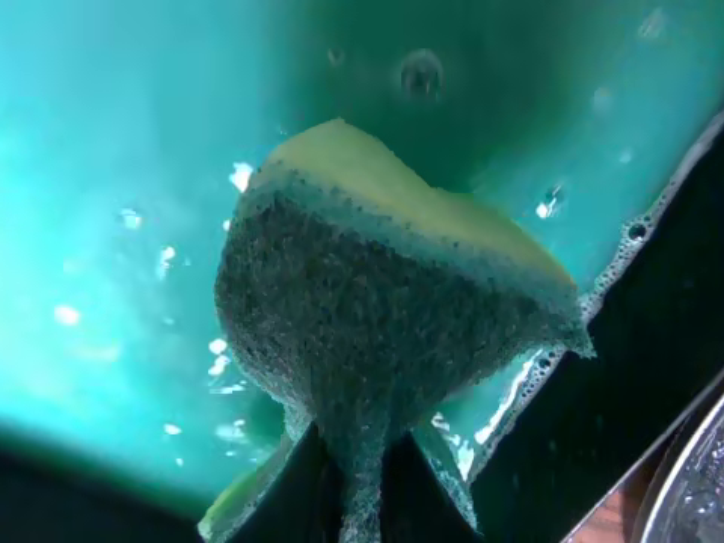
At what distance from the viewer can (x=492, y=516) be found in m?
0.141

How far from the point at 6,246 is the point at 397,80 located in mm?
109

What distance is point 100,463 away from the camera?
0.535 ft

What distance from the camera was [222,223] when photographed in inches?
4.71

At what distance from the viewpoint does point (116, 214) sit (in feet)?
0.395

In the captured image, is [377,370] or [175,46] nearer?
[377,370]

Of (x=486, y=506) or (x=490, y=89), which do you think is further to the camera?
(x=486, y=506)

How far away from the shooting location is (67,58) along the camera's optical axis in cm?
10.4

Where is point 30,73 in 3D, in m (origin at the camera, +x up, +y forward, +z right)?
(0.044, 0.106, -0.073)

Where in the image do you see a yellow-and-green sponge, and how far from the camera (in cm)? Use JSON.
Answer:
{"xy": [383, 287], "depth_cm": 7.7}

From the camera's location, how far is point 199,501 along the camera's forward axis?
0.553ft

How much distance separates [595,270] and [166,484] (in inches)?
5.94

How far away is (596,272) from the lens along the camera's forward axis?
0.392 feet

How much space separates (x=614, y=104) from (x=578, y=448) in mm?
79

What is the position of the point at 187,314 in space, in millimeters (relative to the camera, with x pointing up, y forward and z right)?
(-12, 133, -47)

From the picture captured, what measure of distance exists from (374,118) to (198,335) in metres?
0.077

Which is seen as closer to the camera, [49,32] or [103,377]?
[49,32]

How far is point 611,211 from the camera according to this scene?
0.368 ft
